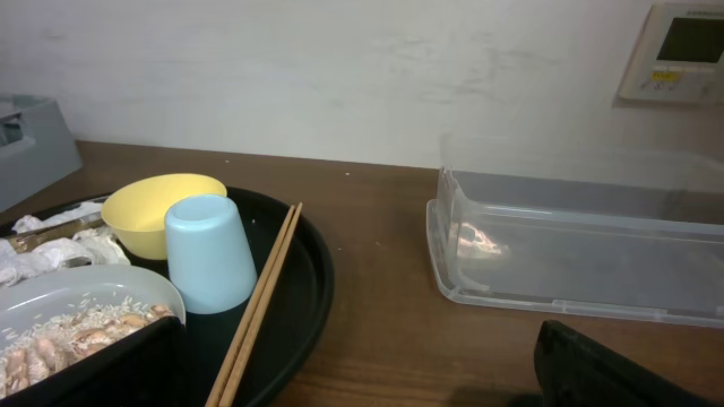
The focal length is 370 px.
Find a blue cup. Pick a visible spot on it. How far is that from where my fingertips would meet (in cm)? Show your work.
Where the fingertips would meet: pixel (357, 337), depth ~ 9.5 cm
Blue cup: pixel (212, 271), depth ~ 30.2 cm
Ahead = object depth - fingertip depth = 30.2 - 9.5 = 20.7 cm
Right of the fingertips ~ -12.1 cm
Down from the fingertips ~ 2.3 cm
Straight-line distance = sqrt(ahead**2 + right**2 + down**2) = sqrt(20.7**2 + (-12.1)**2 + 2.3**2) = 24.1 cm
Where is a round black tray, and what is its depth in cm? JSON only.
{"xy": [300, 304], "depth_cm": 33.2}
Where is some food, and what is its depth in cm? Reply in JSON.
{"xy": [61, 340], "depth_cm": 27.2}
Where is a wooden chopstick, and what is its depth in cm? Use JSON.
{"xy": [230, 357], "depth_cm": 26.9}
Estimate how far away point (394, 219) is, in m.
0.474
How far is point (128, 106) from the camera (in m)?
0.616
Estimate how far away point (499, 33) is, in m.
0.509
